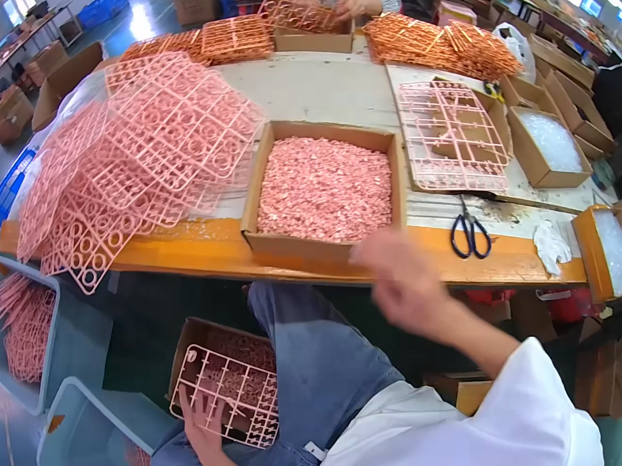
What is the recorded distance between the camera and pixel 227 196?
48.7cm

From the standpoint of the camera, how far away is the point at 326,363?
1.608 ft

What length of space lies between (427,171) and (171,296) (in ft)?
4.841

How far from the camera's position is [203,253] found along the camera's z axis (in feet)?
1.421

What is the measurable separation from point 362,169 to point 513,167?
338 millimetres

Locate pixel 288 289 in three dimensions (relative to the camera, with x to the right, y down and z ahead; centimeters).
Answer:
(-4.6, 11.4, 58.4)

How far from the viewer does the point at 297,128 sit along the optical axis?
459 mm

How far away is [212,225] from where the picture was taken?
0.450 meters

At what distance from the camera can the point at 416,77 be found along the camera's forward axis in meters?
0.598

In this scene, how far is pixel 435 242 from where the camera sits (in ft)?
1.433

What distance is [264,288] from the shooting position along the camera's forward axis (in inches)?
23.34

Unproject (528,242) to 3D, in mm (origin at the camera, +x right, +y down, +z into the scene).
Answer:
(409, 10, 433)

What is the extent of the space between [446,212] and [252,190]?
315 millimetres

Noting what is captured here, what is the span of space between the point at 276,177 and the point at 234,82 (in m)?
0.317

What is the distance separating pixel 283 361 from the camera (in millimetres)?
514

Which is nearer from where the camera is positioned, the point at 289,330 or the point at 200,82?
the point at 200,82

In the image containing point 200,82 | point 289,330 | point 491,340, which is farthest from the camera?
point 289,330

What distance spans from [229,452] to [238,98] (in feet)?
2.234

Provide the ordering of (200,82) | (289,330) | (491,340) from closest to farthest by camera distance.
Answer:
(491,340) → (200,82) → (289,330)

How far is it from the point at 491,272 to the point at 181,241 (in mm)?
513

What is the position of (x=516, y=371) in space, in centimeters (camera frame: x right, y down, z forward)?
(23.7, 15.1, 24.1)

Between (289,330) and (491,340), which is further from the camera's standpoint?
(289,330)
